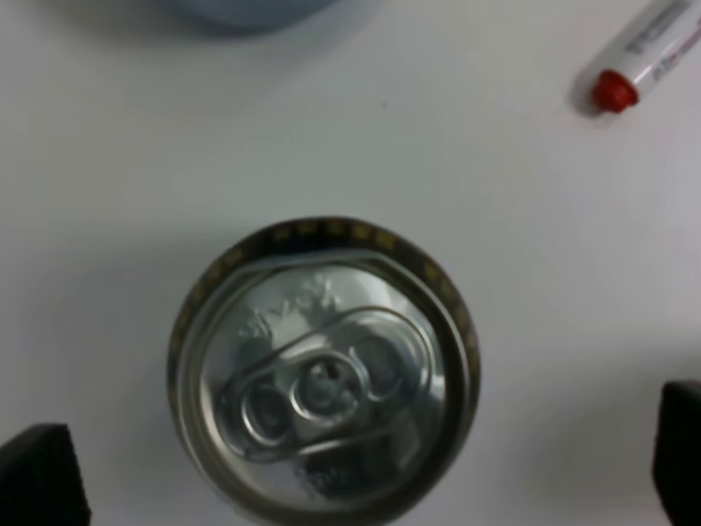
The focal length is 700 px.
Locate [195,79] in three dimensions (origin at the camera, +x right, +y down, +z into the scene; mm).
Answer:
(-53, -62, 239)

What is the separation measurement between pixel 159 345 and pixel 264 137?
78 mm

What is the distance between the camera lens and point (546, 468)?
233mm

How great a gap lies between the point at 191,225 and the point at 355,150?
0.061 m

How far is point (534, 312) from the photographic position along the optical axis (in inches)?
9.24

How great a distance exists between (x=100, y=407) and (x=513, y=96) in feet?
0.564

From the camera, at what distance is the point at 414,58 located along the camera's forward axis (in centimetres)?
23.8

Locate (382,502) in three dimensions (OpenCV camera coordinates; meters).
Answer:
(0.006, 0.042, 0.125)

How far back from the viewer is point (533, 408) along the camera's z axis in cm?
23.4

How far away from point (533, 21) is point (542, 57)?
1.3 cm

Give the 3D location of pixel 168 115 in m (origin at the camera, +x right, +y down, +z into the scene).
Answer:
(-0.061, -0.050, 0.238)

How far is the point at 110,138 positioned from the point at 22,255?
0.049 meters

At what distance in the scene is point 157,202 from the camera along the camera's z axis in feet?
0.779

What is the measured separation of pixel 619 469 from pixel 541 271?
6.9 cm

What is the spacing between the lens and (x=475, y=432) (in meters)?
0.233

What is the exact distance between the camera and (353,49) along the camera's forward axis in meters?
0.239

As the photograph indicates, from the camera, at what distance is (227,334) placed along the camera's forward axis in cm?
12.5

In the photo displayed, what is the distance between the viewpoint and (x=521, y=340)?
234mm

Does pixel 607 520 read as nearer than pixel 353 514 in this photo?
No

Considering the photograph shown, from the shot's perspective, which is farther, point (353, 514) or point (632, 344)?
point (632, 344)

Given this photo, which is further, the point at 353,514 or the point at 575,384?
the point at 575,384
